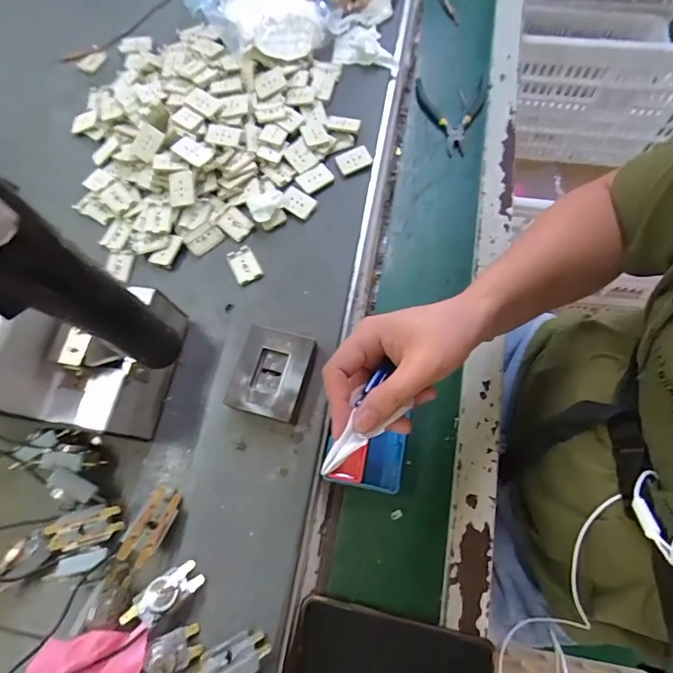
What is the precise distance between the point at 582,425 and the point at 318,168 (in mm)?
371

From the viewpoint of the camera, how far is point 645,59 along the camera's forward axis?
816 millimetres

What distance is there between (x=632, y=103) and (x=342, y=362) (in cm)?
99.2

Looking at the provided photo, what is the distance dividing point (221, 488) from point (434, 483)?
0.650 feet

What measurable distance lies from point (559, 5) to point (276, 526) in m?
1.748

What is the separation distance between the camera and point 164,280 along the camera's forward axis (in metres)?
0.468

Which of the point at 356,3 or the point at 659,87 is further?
the point at 659,87

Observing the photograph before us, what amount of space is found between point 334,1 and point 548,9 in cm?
122.0

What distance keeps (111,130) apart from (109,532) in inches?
17.41

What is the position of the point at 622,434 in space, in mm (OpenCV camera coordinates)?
(239, 82, 363)

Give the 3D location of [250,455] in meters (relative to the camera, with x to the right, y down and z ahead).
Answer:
(-0.079, 0.109, 0.405)

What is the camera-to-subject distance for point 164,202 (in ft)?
1.551

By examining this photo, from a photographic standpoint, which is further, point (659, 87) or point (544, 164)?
point (544, 164)

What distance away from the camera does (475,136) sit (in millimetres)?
542

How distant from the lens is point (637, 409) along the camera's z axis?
352 millimetres

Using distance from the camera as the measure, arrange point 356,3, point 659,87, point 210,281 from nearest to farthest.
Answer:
point 210,281 < point 356,3 < point 659,87

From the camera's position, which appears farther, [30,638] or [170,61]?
[170,61]

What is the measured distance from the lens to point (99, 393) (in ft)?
1.158

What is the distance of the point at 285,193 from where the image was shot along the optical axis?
18.84 inches

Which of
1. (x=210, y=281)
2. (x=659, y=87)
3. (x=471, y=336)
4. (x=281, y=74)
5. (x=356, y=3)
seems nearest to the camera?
(x=471, y=336)

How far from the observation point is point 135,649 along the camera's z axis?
0.331 meters

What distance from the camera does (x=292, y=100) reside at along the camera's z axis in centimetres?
51.3

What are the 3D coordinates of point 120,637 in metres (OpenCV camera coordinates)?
(-0.161, 0.224, 0.334)
